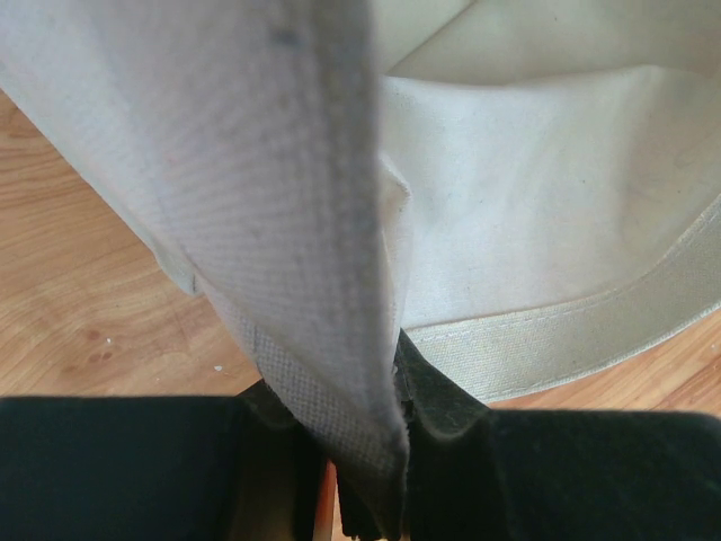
The spot at <347, 384> or the spot at <681, 161>: which one is farther away from the camera? Answer: The spot at <681, 161>
Which one is less deep in the scene, the spot at <133, 381> or the spot at <667, 44>? Answer: The spot at <133, 381>
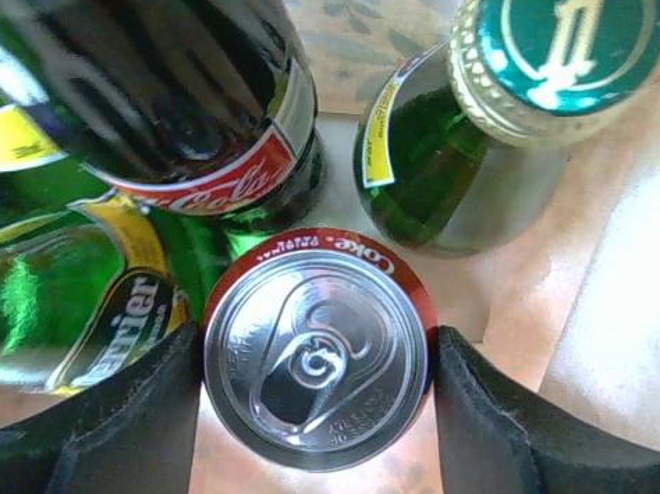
The spot at <190, 352> or the spot at <552, 448>: which one is farther away from the camera? Answer: The spot at <190, 352>
Which one is less deep in the scene, the spot at <194, 259> or the spot at <206, 420>? Answer: The spot at <194, 259>
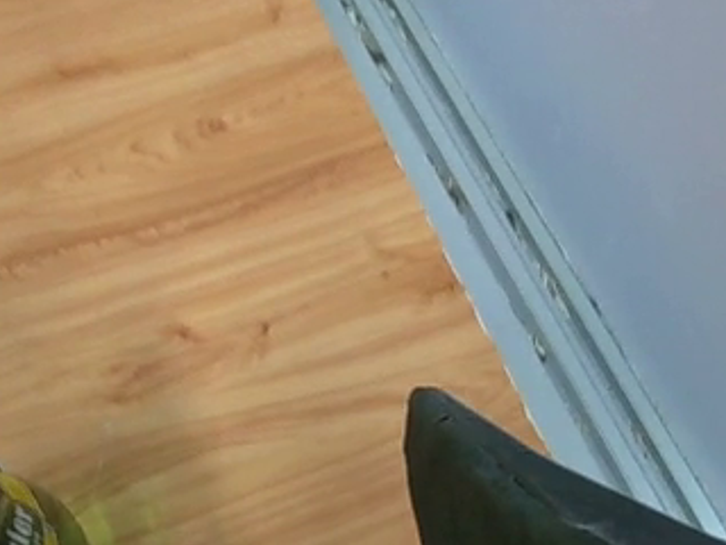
The spot at <169, 246> or the spot at <409, 114>: which one is farther away from the camera? Answer: The spot at <409, 114>
Which one is less deep in the scene, the spot at <98, 53> or the spot at <688, 175>? Answer: The spot at <688, 175>
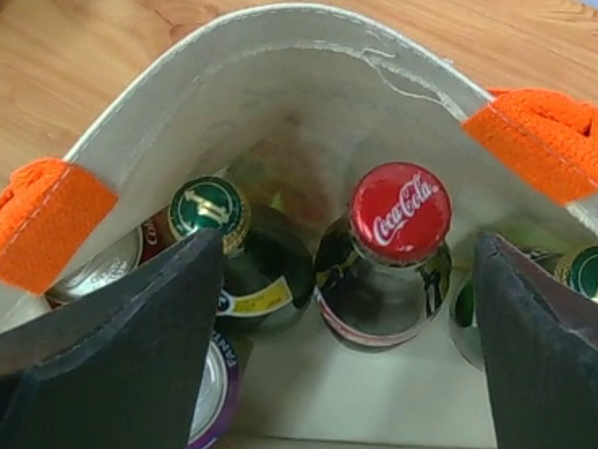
The spot at <188, 430> or the spot at <543, 175>: which one is farther away from the camera? Answer: The spot at <543, 175>
Which one is less deep in the scene, the spot at <229, 208> or the spot at <404, 372>? Answer: The spot at <229, 208>
